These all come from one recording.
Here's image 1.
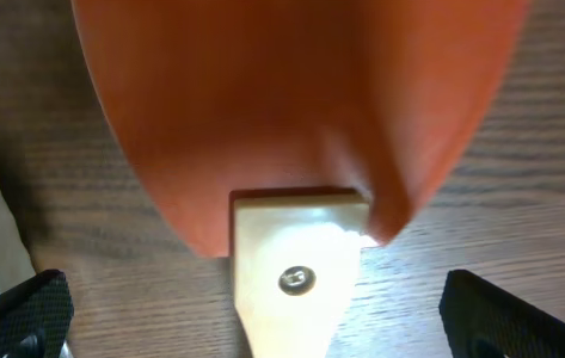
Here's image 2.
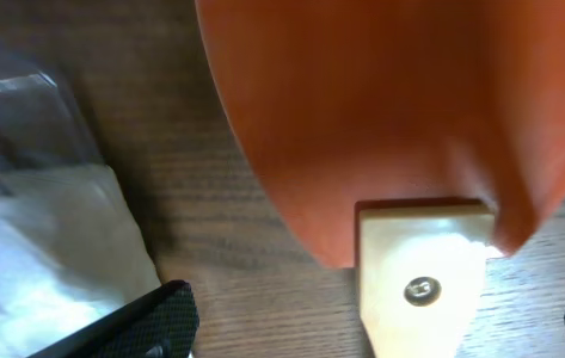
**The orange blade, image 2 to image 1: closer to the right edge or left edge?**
left edge

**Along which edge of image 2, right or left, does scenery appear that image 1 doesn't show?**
left

